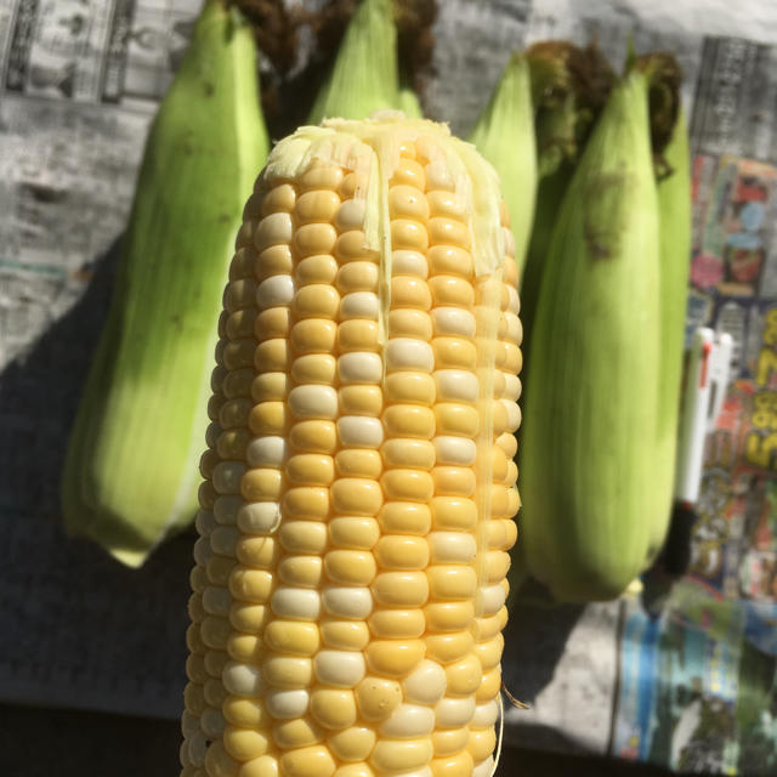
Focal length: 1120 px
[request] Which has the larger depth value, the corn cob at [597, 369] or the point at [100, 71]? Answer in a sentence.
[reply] The more distant is the point at [100, 71].
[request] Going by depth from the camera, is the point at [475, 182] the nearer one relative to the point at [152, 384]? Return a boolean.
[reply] True
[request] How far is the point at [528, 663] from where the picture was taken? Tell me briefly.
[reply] About 52.7 cm from the camera.
